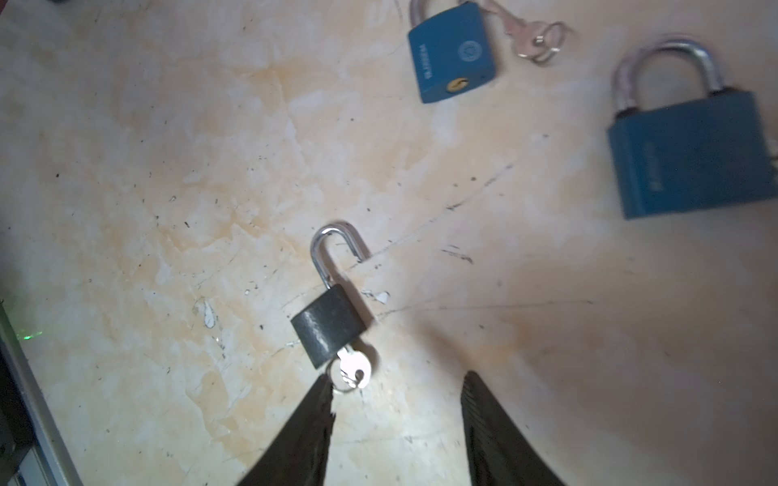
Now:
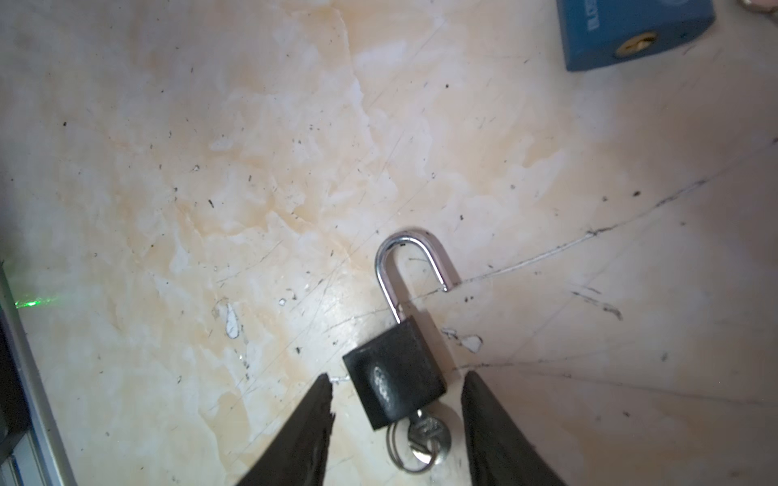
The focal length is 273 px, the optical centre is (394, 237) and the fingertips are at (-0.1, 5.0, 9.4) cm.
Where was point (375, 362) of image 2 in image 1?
[312, 319]
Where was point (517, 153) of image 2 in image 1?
[400, 161]
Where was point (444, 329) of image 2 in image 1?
[363, 290]
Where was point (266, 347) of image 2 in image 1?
[237, 329]
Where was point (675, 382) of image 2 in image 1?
[507, 299]
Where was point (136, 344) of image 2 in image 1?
[129, 348]
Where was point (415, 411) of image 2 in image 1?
[342, 348]
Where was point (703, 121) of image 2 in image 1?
[506, 128]
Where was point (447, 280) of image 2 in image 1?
[361, 254]
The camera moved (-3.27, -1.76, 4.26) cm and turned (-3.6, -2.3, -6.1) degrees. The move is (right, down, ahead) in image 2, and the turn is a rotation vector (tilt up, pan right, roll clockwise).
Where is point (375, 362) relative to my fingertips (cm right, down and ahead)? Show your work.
In image 1: (312, 319)
Lens distortion: small
With the camera's turn undone = (312, 319) rotated by (3.6, 2.3, 6.1) degrees = (318, 292)
Parallax in y = 292 - 362 = -70 px
Pixels from centre = 292 - 237 = 55 px
Depth = (focal length * move down - pixels from centre * move ahead) / parallax = (273 * (-1.76) - 55 * 4.26) / (-70) = (-480.48 - 234.3) / (-70) = -714.78 / (-70) = 10.2 cm
Right of the camera: about -0.7 cm
Down from the camera: about 4.4 cm
Offset = (right, down, depth) - fingertips = (-0.7, 4.4, 10.2) - (-0.1, 5.0, 9.4) = (-0.6, -0.6, 0.8) cm
If I closed now, would that point be between the fingertips? maybe
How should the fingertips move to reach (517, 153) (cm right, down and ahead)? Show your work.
In image 1: (400, 161)
Lens distortion: small
With the camera's turn undone = (400, 161) rotated by (3.6, 2.3, 6.1) degrees = (420, 144)
Parallax in x = 420 - 517 = -97 px
Pixels from centre = 420 - 394 = 26 px
Depth = (focal length * move right - pixels from centre * move ahead) / parallax = (273 * (-3.27) - 26 * 4.26) / (-97) = (-892.71 - 110.76) / (-97) = -1003.47 / (-97) = 10.3 cm
Right of the camera: about 4.7 cm
Down from the camera: about -3.0 cm
Offset = (right, down, depth) - fingertips = (4.7, -3.0, 10.3) - (-0.1, 5.0, 9.4) = (4.8, -8.0, 0.9) cm
If I closed now, would that point be between the fingertips? no
